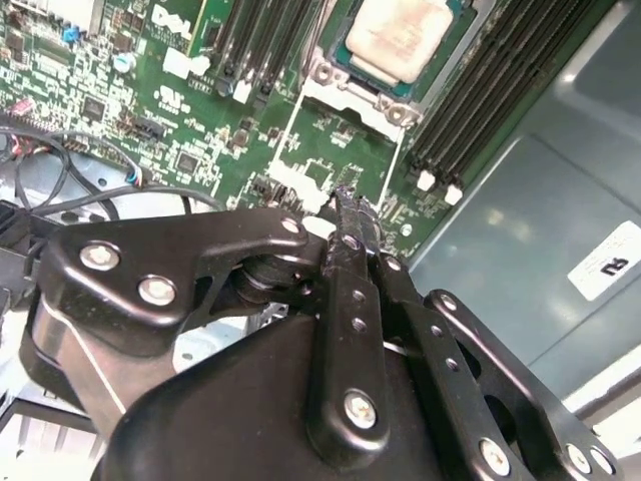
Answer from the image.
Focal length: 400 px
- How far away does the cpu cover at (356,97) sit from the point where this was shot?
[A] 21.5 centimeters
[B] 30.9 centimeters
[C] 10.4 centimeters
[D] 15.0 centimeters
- [A] 21.5 centimeters
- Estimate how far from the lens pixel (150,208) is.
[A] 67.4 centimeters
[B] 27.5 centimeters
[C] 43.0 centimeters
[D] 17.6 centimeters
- [B] 27.5 centimeters
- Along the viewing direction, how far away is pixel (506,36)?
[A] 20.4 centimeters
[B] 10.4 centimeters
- [A] 20.4 centimeters
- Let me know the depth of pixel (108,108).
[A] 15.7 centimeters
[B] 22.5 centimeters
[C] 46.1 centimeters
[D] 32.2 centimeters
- [B] 22.5 centimeters
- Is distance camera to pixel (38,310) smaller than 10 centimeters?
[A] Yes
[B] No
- [A] Yes
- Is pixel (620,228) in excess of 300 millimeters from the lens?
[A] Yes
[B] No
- [B] No
